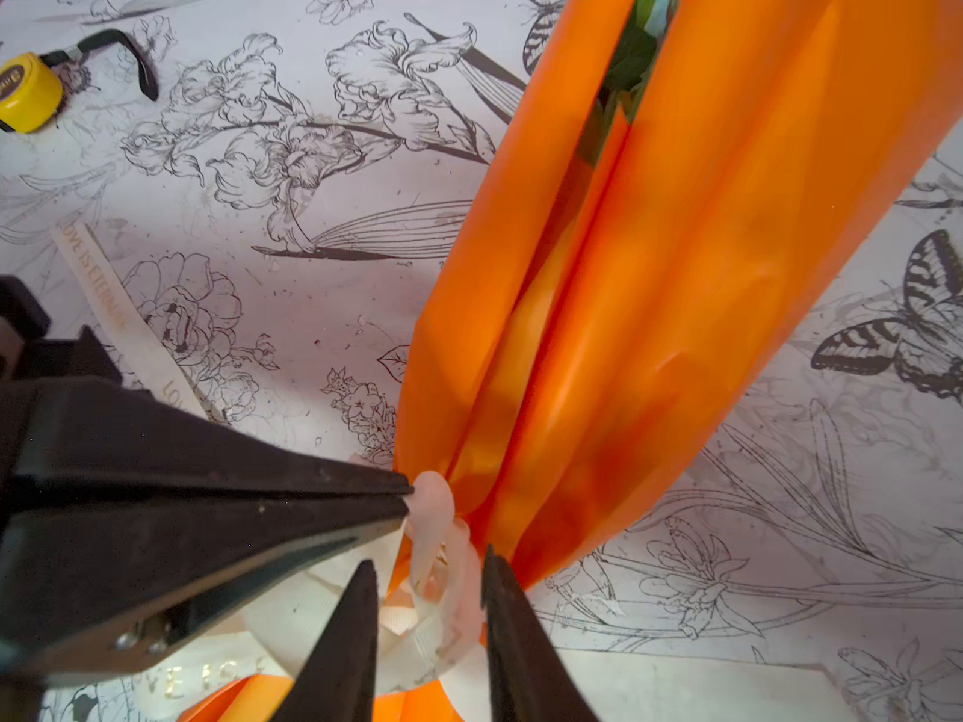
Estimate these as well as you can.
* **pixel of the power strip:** Power strip not visible
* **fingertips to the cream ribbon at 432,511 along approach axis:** 1 inch
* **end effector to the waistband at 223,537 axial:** No waistband in this image
